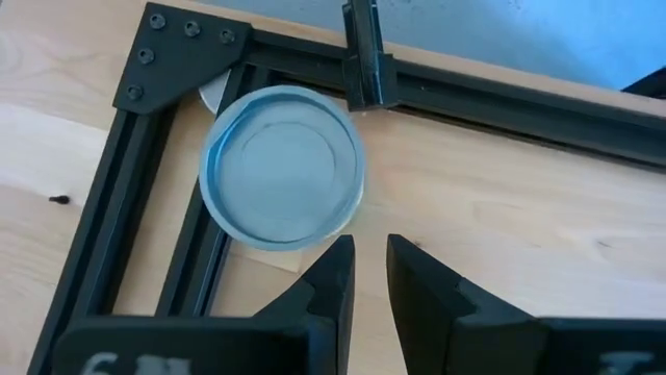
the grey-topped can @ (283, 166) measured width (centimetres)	6
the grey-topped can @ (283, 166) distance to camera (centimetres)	13
